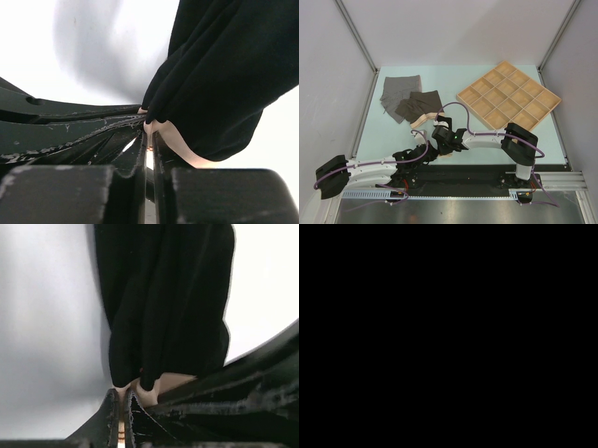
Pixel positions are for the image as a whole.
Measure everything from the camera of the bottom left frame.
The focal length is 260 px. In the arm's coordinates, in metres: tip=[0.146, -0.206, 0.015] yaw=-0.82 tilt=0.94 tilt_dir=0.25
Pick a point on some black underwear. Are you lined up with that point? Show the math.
Black underwear: pixel (163, 303)
Going straight down, the gripper lands at: (115, 389)
Error right in the image ~ 0.023 m
Error up in the image ~ 0.048 m
Image right, in the arm's axes = (cos(yaw), sin(yaw)) = (cos(-0.82), sin(-0.82)) = (0.682, -0.731)
Image up, in the arm's axes = (-sin(yaw), cos(yaw)) = (0.731, 0.682)
Move = error right * image right + error up * image up = 0.023 * (0.682, -0.731) + 0.048 * (0.731, 0.682) = (0.051, 0.016) m
Target = tip + move = (0.146, -0.206) + (0.051, 0.016) = (0.197, -0.190) m
Length of the move = sqrt(0.051**2 + 0.016**2) = 0.053 m
Lined up (within 0.02 m)? 0.053 >= 0.02, so no
